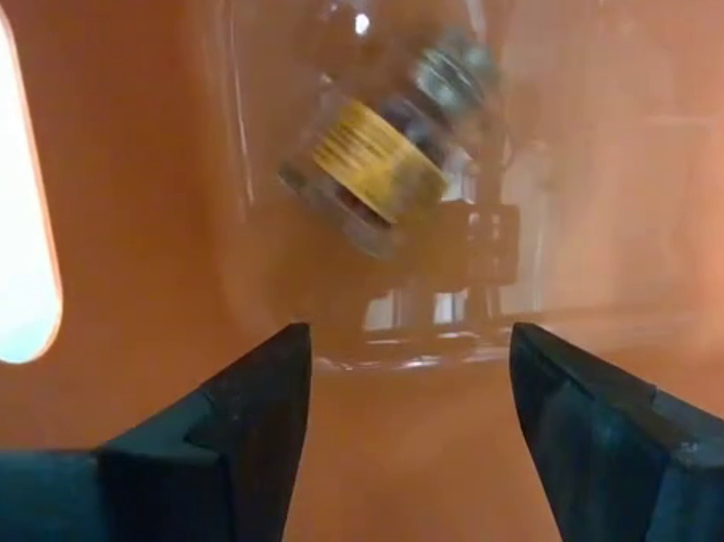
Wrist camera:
[request] Is the pointing axis of your fingers within 1.8 cm of the jar at (x=381, y=168)?
[reply] No
